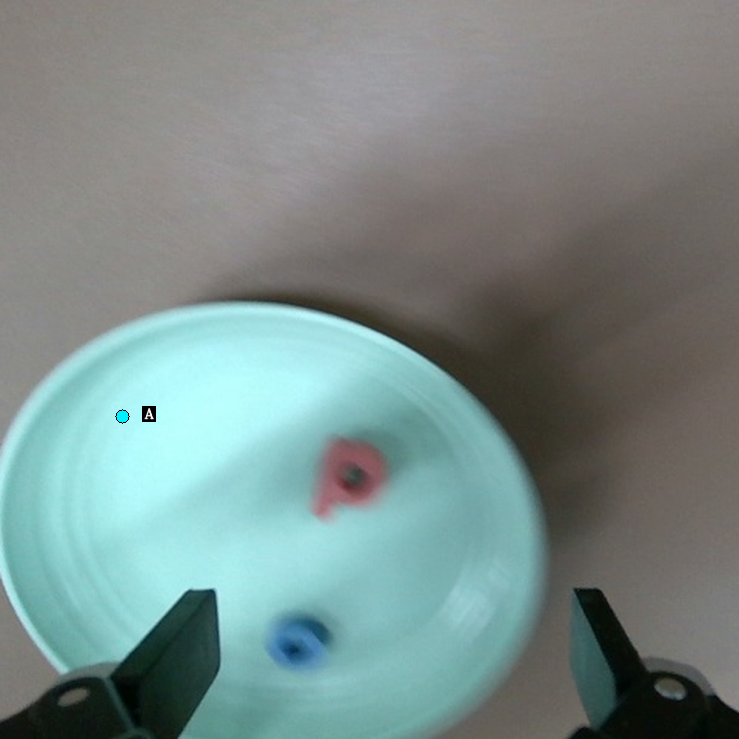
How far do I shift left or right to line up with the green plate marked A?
102 mm left
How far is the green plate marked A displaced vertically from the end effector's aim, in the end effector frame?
43 mm up
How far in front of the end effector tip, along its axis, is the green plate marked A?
about 53 mm
